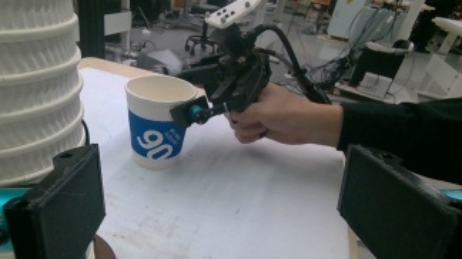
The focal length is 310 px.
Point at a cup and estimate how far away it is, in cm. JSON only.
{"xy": [157, 91], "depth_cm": 36.7}
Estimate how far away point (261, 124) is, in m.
0.38
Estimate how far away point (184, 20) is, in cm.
379.1
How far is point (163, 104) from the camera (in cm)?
31.4
